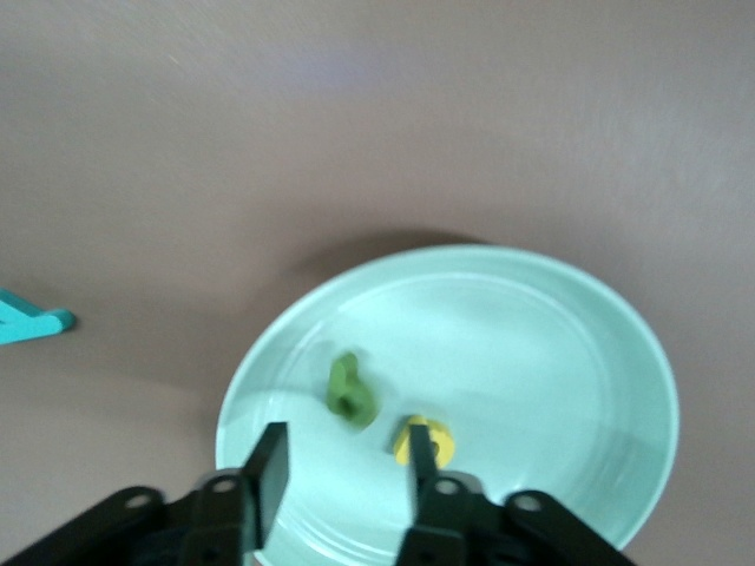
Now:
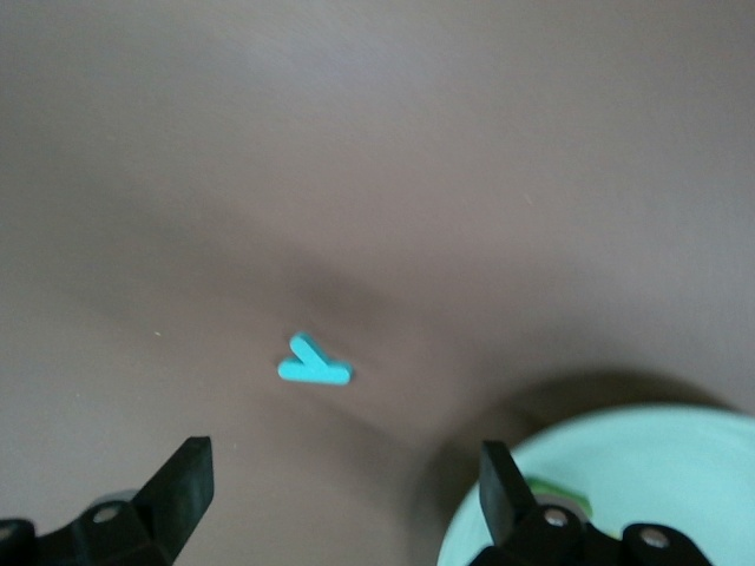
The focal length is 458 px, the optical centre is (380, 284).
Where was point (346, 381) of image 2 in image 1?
[60, 329]
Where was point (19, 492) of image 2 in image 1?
out of view
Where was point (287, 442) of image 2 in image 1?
[40, 416]
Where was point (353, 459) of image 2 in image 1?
[119, 412]
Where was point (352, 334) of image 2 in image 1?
[52, 274]
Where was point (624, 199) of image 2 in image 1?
[281, 31]
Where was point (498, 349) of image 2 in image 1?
[216, 246]
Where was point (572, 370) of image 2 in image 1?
[305, 248]
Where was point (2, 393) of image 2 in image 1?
out of view
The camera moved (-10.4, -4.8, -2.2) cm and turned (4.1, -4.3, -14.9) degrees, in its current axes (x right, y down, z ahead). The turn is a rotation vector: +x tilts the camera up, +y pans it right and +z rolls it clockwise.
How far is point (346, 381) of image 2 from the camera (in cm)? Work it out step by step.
Same point in image 1: (60, 329)
Lens distortion: small
With the camera's turn undone = (60, 329) rotated by (-4.1, 4.3, 14.9) degrees = (103, 283)
Shift in x = 103 − 346 = -243 px
Pixels from centre = 103 − 380 = -277 px
Depth = (focal length × move right − pixels from centre × move ahead) / shift = (458 × (-10.4) − (-277) × (-2.2)) / (-243) = (-4763.2 − 609.4) / (-243) = -5372.6 / (-243) = 22.1 cm
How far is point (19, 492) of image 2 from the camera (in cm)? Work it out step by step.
Same point in image 1: out of view, so can't triangulate
Depth by eye ≈ 26.5 cm
